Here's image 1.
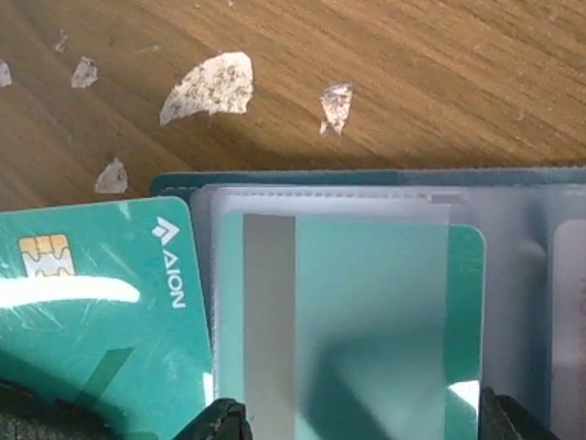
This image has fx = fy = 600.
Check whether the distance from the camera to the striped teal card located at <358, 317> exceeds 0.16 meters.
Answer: no
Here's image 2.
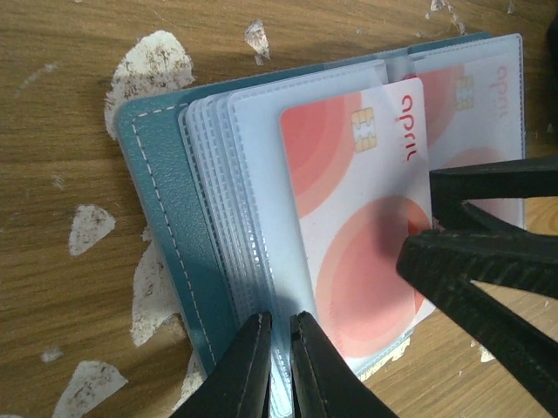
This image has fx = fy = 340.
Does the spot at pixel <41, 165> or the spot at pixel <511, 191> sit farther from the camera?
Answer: the spot at pixel <511, 191>
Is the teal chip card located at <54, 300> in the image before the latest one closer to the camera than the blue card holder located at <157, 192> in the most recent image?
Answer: no
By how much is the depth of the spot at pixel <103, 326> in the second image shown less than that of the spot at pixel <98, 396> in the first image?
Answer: 0.044 meters
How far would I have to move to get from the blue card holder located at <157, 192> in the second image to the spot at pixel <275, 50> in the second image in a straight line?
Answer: around 0.051 meters
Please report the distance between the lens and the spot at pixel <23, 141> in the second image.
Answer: around 0.066 meters
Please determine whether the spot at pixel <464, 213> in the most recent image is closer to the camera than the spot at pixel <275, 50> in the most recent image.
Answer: no
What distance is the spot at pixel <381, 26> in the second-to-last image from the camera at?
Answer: around 0.111 meters
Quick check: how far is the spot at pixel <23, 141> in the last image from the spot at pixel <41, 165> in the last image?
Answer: around 0.005 meters
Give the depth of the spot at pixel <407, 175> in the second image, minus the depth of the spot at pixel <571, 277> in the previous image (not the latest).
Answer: 0.024 meters
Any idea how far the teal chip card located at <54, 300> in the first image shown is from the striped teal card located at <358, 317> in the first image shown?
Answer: around 0.057 meters
